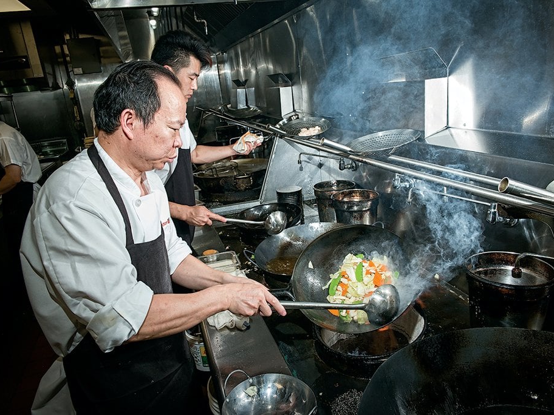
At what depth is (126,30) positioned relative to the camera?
672 centimetres

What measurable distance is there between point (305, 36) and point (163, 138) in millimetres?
3908

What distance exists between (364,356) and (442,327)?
0.61 meters

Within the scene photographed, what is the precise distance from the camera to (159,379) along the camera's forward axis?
190cm

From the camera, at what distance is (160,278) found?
181 centimetres

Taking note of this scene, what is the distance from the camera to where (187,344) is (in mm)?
2173

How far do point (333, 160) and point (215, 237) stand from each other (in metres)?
1.53

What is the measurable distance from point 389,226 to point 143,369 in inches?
90.5

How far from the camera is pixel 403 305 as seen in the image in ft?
5.75

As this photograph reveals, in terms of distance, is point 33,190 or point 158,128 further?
point 33,190

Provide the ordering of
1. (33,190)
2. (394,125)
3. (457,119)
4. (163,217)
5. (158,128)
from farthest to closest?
(33,190)
(394,125)
(457,119)
(163,217)
(158,128)

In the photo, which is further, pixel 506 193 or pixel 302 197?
pixel 302 197

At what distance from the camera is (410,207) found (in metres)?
2.98

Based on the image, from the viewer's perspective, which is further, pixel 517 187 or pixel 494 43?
pixel 494 43

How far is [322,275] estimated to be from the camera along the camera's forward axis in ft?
7.12

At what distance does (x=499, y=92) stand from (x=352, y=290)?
1427 mm

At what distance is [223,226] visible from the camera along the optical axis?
12.7ft

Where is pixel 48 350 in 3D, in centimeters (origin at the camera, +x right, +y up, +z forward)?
(-263, -165, 434)

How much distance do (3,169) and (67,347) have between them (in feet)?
20.5

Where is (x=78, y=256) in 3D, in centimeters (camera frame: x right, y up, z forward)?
(-72, -18, 137)

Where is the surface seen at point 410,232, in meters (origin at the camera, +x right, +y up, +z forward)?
(1.07, -0.20, 3.04)

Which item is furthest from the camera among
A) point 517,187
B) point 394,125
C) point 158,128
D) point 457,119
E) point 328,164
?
point 328,164

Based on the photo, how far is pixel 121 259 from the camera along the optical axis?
142 cm
